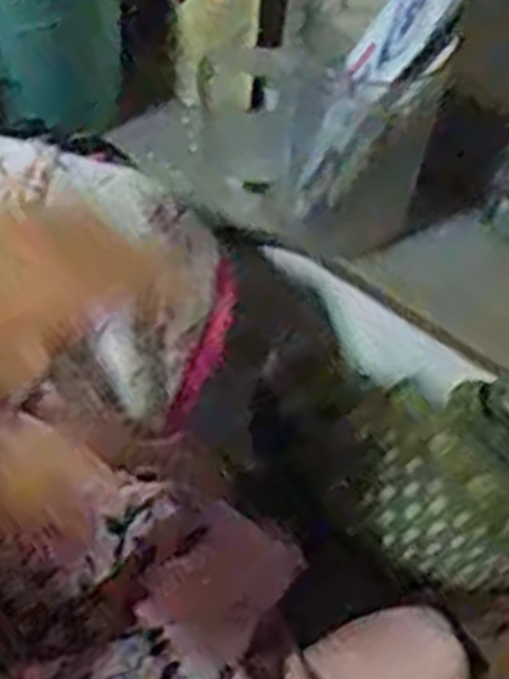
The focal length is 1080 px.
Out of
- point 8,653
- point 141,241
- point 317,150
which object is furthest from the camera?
point 317,150

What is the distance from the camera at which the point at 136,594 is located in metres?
0.358

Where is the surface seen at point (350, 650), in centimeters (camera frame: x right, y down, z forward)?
(3.9, 12.8, 45.4)

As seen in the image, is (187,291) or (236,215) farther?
(236,215)

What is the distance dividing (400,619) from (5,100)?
31.4 cm

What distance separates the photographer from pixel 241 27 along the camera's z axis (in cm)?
54.3

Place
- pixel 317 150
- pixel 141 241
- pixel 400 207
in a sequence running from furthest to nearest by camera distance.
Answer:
pixel 400 207
pixel 317 150
pixel 141 241

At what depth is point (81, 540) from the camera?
1.140 ft

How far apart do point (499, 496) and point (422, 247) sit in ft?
0.569

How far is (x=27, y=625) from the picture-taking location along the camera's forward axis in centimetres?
34.8

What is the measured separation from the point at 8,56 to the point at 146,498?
26.3cm

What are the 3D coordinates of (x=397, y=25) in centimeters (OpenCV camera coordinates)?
(6.1, -13.4, 46.7)

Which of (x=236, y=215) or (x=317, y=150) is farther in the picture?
(x=236, y=215)

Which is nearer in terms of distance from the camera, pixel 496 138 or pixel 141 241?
pixel 141 241

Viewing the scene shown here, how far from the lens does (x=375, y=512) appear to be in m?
0.440

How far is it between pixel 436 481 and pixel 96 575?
15.2cm

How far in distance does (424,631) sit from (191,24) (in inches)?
12.45

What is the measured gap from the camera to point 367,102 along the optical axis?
476 mm

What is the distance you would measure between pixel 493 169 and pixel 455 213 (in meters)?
0.029

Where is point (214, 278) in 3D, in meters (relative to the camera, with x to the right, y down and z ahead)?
(-0.018, -0.026, 0.465)

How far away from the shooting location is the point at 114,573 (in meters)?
0.353

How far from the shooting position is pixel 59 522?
1.143 feet

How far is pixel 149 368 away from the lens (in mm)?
439
